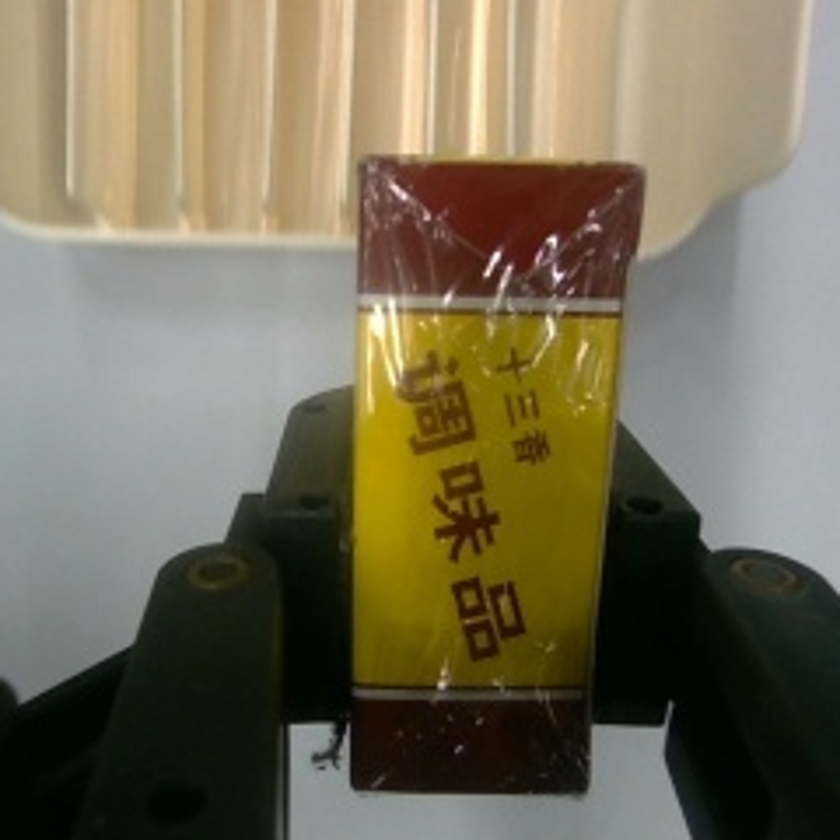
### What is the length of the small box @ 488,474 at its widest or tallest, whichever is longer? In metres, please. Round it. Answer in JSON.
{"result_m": 0.06}

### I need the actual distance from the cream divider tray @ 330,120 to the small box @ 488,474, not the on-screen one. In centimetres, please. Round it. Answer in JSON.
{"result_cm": 23}

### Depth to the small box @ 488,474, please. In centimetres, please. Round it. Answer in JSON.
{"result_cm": 8}

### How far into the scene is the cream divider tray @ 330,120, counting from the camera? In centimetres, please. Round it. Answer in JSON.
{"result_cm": 28}

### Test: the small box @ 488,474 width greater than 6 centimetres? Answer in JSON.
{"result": false}

